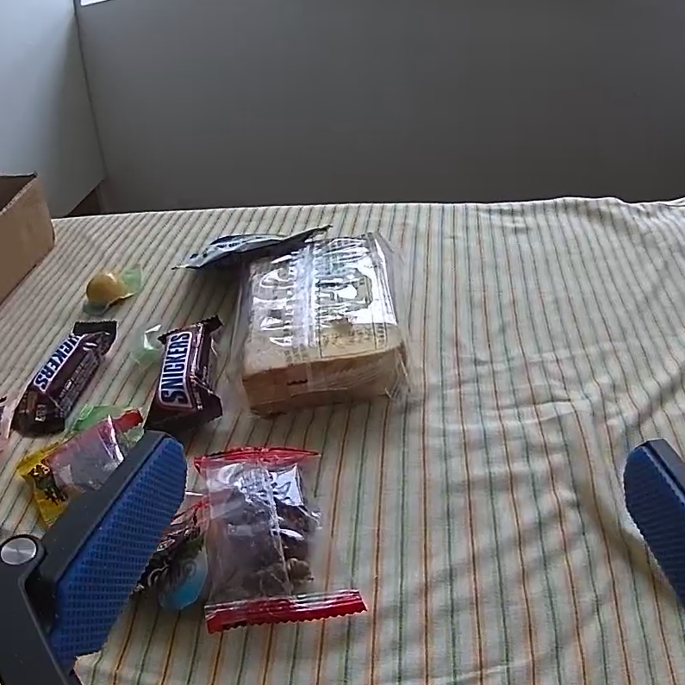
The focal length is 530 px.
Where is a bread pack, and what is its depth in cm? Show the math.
Position in the image: (323, 333)
Endpoints: (244, 333), (396, 311)
Size in the image = √((396 − 244)² + (333 − 311)²) = 154 px
Actual size ≈ 7.5 cm
Distance = focal length × actual size ÷ size in the image = 530 × 7.5 ÷ 154 = 25.8 cm
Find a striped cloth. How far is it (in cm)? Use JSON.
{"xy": [525, 679], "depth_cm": 14.2}
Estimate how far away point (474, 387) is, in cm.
26.4
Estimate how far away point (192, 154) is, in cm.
82.2
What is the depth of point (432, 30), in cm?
72.1
